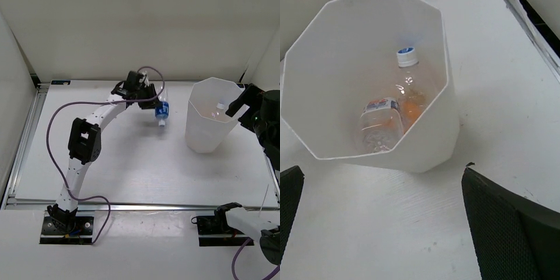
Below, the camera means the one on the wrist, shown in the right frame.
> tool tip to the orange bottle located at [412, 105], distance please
That's about 0.333 meters.
